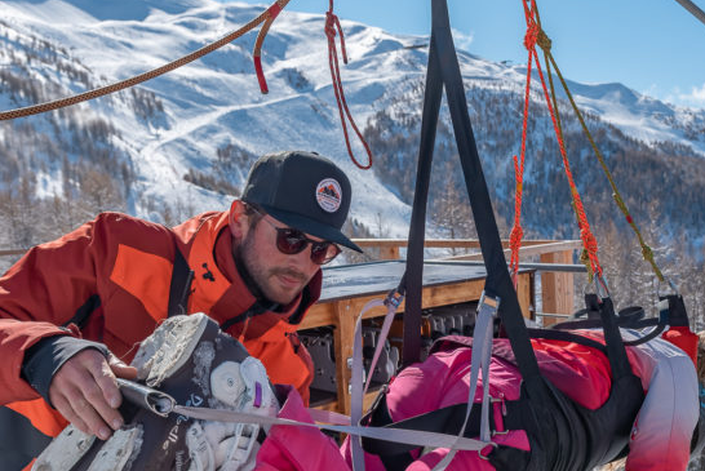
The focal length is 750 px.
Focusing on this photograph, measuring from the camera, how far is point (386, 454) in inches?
96.7

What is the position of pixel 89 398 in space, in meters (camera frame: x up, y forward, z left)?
(-0.32, 1.53, 0.51)

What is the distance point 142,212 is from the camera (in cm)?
7832

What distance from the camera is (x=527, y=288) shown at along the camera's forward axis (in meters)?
5.40

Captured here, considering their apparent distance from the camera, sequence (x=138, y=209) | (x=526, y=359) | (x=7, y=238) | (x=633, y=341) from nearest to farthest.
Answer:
(x=526, y=359)
(x=633, y=341)
(x=7, y=238)
(x=138, y=209)

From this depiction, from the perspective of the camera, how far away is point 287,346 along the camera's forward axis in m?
2.74

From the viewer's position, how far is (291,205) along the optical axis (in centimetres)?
244

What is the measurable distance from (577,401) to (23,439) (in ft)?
5.52

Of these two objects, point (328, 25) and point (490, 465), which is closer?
point (490, 465)

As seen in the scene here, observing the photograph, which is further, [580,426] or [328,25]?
[328,25]

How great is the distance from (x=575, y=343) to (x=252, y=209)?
4.08 feet

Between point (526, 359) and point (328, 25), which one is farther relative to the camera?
point (328, 25)

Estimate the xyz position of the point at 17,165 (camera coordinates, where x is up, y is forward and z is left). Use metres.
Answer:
(7.03, 86.94, 35.00)

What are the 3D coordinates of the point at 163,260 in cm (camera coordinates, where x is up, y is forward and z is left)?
(-8, 241, 57)

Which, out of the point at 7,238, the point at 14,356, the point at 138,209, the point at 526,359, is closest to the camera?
the point at 14,356

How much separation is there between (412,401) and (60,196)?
81.1 meters

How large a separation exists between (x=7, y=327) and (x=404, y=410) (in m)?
1.21

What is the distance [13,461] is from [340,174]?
4.26 ft

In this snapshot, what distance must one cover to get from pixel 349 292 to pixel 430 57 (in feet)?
6.86

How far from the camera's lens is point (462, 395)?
7.82ft

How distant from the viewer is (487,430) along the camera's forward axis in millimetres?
2140

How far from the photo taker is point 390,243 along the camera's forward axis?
7.94 metres

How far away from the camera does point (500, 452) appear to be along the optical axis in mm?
2203
